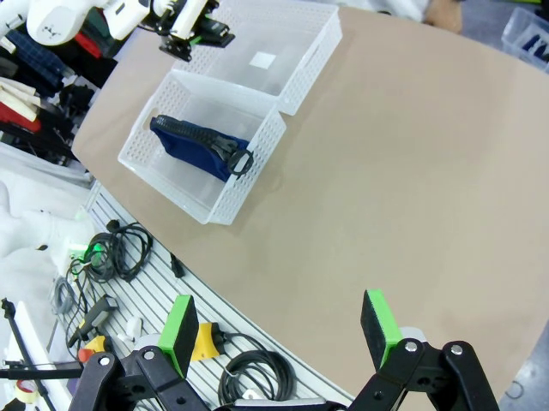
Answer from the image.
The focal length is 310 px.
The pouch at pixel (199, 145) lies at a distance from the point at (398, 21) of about 43.2 centimetres.
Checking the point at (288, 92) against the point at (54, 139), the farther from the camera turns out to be the point at (54, 139).
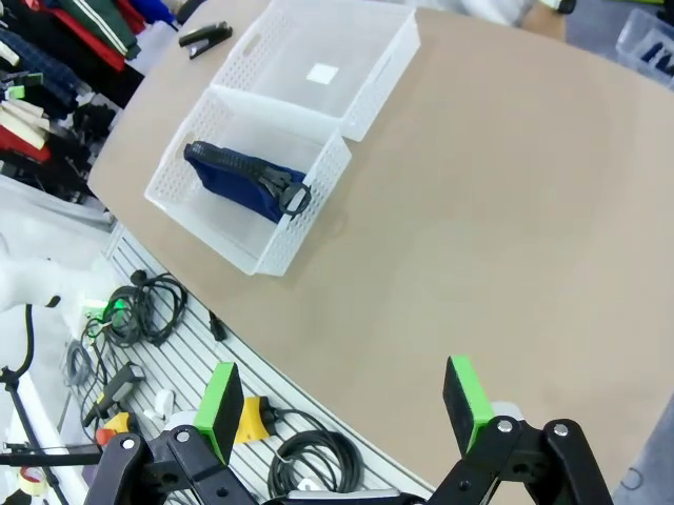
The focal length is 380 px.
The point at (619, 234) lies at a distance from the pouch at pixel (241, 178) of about 46.7 centimetres.
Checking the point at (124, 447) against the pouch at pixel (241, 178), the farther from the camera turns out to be the pouch at pixel (241, 178).
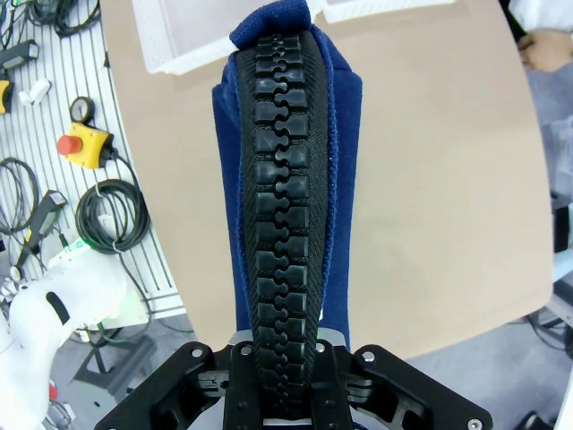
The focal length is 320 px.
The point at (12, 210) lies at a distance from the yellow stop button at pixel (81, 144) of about 35.3 centimetres.
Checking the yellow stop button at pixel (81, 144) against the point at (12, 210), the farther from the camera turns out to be the point at (12, 210).
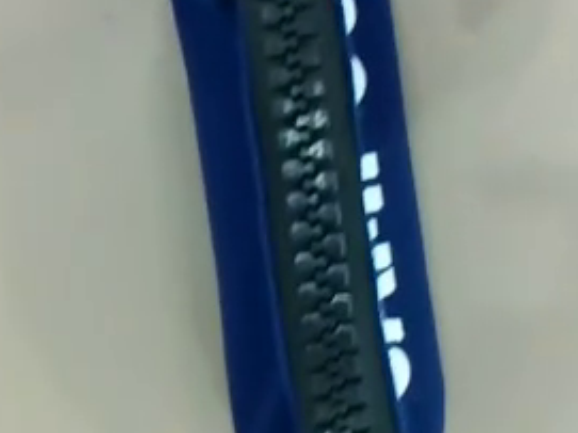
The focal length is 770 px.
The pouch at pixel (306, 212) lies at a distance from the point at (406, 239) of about 9.0 centimetres.
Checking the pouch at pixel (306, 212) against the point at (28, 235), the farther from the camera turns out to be the point at (28, 235).
